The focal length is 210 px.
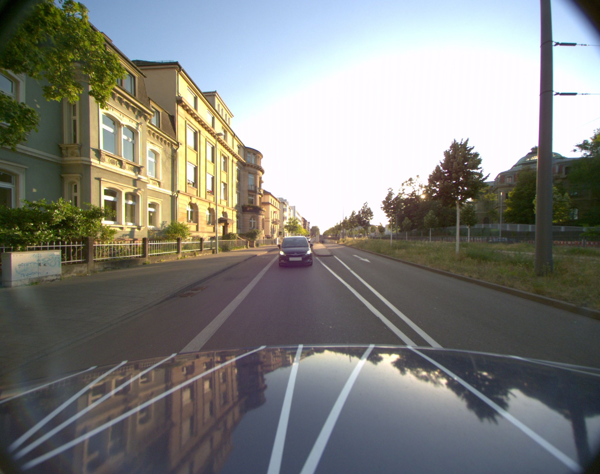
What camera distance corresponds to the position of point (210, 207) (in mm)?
24064

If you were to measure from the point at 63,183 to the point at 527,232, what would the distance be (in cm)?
5684

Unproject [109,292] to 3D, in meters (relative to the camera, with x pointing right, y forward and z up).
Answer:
(-5.62, 6.16, -1.57)

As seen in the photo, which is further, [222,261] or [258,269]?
[222,261]

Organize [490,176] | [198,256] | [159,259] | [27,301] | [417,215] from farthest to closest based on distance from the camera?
[417,215]
[198,256]
[159,259]
[490,176]
[27,301]

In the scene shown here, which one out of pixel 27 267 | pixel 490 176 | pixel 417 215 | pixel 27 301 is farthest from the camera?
pixel 417 215

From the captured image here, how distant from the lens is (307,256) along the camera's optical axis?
37.0 feet

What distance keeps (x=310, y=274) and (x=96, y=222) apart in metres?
8.48

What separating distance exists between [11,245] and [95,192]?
5.76 meters

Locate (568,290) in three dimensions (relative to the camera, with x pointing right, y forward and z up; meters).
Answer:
(6.62, 5.22, -1.27)

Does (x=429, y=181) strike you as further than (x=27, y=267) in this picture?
Yes

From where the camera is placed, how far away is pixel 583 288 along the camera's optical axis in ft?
17.5

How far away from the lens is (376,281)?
7.65 metres

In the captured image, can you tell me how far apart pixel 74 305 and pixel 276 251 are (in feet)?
64.0

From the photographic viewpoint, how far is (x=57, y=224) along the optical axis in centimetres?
643

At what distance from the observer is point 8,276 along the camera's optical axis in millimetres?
5742

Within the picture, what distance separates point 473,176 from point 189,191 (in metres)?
21.7

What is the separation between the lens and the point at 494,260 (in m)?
9.23

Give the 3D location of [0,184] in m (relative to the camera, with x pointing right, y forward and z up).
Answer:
(-12.02, 8.43, 2.18)

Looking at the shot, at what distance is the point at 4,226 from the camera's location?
19.3 feet

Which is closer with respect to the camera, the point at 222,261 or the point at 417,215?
the point at 222,261

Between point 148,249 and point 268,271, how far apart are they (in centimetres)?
638

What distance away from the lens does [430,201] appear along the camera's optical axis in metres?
11.6
